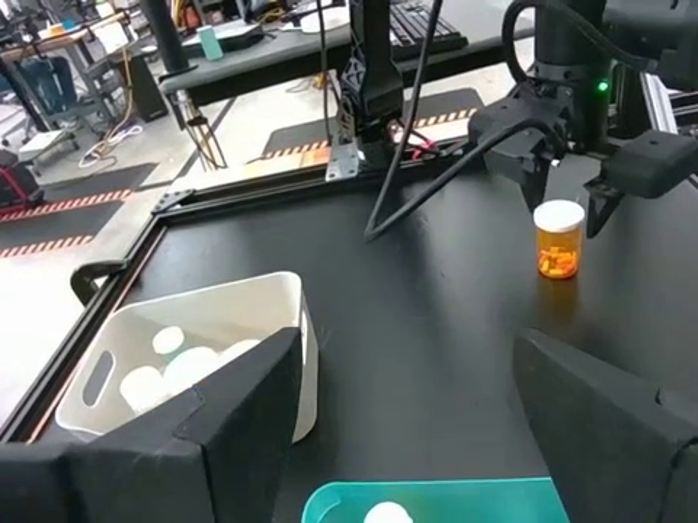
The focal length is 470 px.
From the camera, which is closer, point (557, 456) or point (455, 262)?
point (557, 456)

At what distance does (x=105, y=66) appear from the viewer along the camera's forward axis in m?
3.81

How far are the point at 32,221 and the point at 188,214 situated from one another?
2906mm

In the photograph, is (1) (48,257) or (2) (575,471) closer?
(2) (575,471)

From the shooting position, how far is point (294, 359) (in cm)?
9.4

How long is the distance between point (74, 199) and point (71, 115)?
107.8cm

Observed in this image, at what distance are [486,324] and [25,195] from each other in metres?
3.61

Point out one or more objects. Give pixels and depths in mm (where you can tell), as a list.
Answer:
- amber medicine bottle (559, 241): 439 mm
- white bin (285, 314)

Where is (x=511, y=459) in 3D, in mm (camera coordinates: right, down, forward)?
(121, 148, 343)

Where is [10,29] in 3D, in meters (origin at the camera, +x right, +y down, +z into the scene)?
(-2.340, -1.608, 3.344)

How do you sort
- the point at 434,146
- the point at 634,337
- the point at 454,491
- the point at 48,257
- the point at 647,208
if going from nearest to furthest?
the point at 454,491 < the point at 634,337 < the point at 647,208 < the point at 434,146 < the point at 48,257

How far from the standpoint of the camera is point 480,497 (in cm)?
27.7

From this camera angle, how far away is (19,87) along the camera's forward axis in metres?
3.52

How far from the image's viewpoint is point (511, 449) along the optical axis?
0.35 m

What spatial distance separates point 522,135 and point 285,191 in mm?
451

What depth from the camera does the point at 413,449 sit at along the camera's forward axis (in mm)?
368

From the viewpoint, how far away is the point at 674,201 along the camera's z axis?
1.705 feet

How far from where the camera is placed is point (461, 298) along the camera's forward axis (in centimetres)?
48.4
